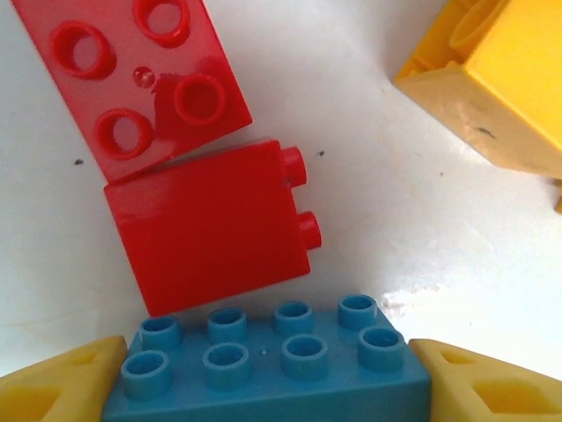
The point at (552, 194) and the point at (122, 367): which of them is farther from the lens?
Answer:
The point at (552, 194).
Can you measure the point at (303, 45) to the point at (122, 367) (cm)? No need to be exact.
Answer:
Approx. 8 cm.
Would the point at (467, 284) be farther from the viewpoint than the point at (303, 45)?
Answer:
Yes.
